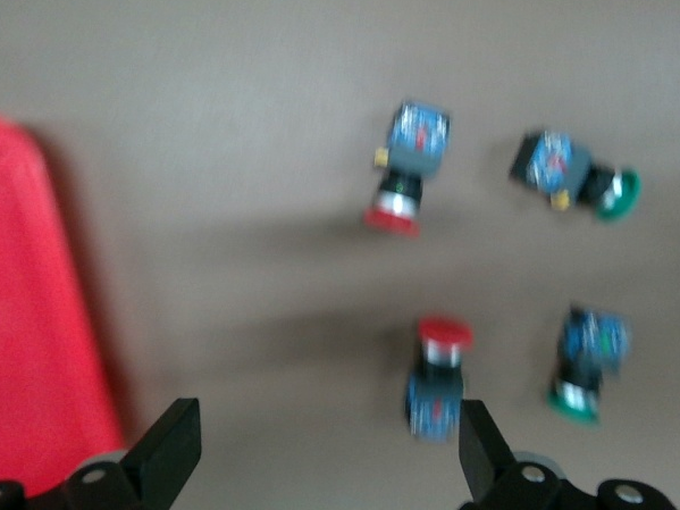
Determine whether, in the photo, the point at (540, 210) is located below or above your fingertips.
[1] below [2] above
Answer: [2]
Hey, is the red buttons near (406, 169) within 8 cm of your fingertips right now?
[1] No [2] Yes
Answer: [1]
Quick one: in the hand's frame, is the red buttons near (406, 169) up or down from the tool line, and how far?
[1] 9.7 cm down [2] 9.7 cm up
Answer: [2]
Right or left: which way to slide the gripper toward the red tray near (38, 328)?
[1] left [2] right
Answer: [1]
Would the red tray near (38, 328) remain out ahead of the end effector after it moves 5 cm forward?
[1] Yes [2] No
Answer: [1]
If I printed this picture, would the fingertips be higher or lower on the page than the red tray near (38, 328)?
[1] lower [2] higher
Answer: [1]
